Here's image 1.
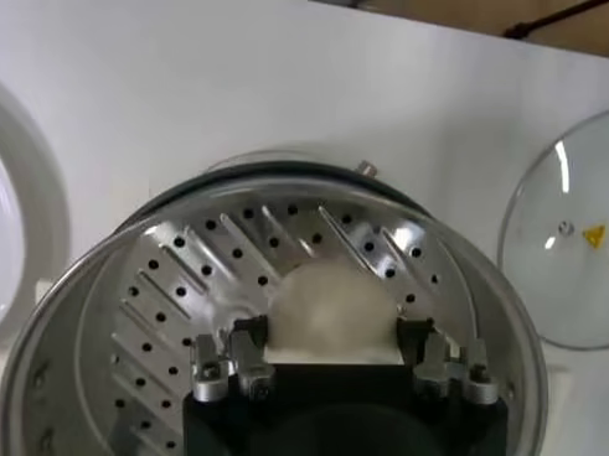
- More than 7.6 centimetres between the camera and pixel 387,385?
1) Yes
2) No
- 1)
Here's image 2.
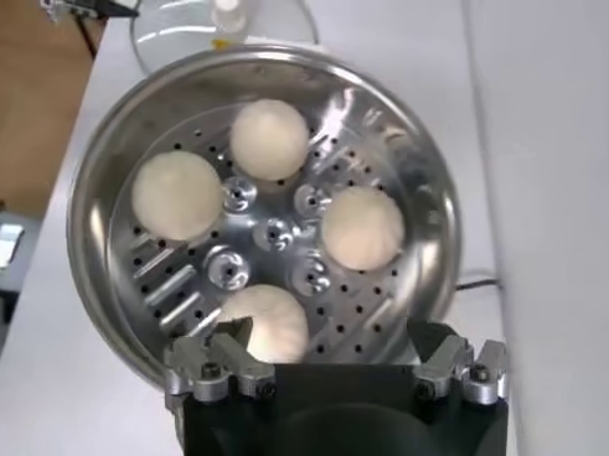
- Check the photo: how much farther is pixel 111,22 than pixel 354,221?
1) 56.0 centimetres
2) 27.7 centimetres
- 2)
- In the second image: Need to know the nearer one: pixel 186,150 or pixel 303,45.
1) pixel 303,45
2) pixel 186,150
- 2)
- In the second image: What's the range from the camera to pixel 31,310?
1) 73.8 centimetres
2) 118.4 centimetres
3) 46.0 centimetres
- 3)
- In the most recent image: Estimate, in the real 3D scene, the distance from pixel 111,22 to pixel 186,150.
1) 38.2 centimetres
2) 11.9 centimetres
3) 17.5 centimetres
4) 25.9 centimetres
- 1)
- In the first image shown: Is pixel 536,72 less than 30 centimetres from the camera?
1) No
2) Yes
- 1)
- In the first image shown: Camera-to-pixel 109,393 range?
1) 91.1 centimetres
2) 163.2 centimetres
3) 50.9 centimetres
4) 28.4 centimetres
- 4)
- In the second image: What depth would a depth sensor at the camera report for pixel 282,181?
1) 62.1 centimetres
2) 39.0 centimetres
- 2)
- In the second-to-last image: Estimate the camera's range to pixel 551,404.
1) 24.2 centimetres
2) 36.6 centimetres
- 1)
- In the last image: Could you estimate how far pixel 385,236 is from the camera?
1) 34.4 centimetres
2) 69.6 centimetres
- 1)
